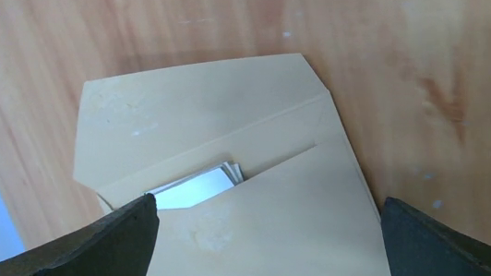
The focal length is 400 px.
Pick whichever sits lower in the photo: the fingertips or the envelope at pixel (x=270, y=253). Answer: In the photo, the envelope at pixel (x=270, y=253) appears lower than the fingertips.
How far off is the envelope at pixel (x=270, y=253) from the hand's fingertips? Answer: Something like 61 mm.
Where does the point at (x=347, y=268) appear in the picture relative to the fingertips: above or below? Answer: In the picture, the point at (x=347, y=268) is below the fingertips.
